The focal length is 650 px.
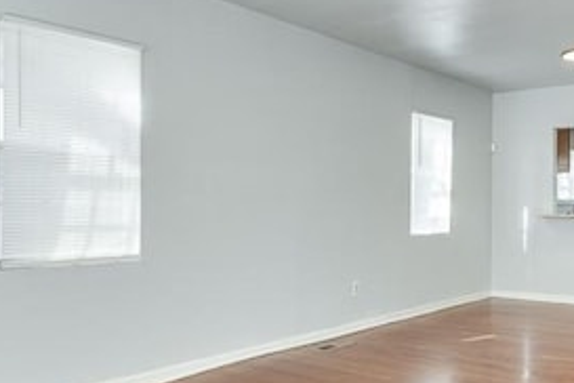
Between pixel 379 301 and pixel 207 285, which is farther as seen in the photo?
pixel 379 301

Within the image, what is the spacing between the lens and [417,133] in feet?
21.1

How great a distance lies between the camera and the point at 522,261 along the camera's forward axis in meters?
7.19

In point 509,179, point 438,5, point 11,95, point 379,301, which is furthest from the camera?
point 509,179

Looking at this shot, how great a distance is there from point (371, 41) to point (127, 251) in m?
2.65

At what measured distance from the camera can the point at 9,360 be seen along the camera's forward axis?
364 centimetres

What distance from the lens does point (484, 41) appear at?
5.21 metres

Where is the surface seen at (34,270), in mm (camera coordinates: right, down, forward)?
(-1272, 417, 3742)

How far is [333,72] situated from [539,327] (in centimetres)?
289

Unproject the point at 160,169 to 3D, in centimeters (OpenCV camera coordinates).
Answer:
(-74, -14, 429)

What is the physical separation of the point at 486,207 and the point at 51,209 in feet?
16.6

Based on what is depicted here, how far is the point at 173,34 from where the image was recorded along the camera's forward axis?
4397mm

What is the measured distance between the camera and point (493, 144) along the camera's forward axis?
747 centimetres

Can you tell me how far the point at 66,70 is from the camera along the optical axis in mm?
3923

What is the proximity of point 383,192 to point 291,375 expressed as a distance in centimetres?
222

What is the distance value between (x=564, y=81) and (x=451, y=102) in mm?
1268

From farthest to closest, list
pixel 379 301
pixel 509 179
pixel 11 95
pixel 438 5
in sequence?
pixel 509 179 > pixel 379 301 > pixel 438 5 > pixel 11 95

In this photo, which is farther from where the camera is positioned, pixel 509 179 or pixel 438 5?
pixel 509 179

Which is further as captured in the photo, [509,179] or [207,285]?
[509,179]

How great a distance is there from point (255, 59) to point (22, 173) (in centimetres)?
183

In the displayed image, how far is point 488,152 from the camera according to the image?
24.4ft

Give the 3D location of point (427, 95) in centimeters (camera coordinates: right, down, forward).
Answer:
(146, -99, 650)

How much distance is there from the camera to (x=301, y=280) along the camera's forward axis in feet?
16.9
